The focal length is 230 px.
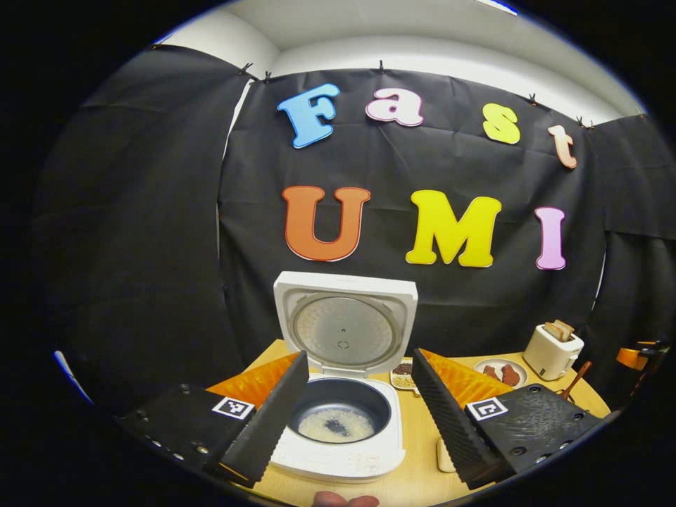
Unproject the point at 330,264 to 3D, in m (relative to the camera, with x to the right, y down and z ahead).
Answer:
(-0.026, 0.043, 0.780)

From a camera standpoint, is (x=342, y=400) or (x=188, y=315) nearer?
(x=342, y=400)

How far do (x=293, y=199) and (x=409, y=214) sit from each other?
40.3 centimetres

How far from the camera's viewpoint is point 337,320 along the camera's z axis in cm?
35.1

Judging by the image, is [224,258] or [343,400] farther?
[224,258]

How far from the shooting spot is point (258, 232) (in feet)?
2.532

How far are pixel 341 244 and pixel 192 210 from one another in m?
0.535

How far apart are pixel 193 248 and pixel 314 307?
1.815ft

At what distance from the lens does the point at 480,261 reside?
2.220ft

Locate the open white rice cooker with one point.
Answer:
[341,430]

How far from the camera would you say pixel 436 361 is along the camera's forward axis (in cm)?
11.2

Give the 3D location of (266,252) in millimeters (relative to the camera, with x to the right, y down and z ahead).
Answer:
(-258, -5, 779)

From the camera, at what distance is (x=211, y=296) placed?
719 mm

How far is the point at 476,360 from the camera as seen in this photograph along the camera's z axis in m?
0.563

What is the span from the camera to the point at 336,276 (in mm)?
345

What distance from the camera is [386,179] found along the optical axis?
2.336ft

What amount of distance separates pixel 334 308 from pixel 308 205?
20.42 inches

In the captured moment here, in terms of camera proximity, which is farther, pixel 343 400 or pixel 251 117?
pixel 251 117
